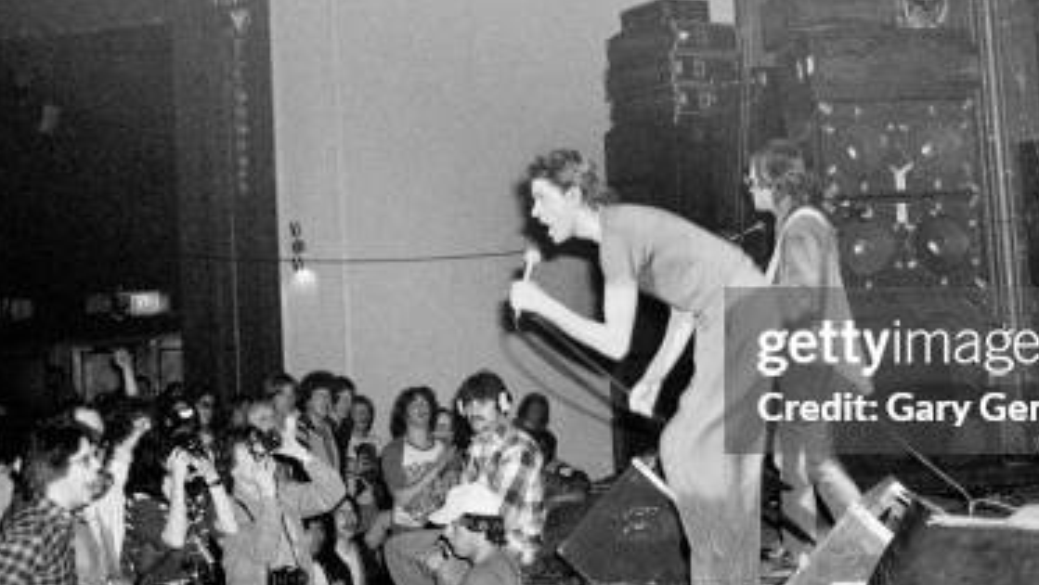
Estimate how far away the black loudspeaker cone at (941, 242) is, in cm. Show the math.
Opposite edges: (944, 212), (944, 272)
Physical size ≈ 26.1 cm
Size in pixels = 272 − 212 = 60 px
Focal length ≈ 1470 px
Distance from the camera = focal length × physical size / size in pixels = 1470 × 26.1 / 60 = 639.5 cm
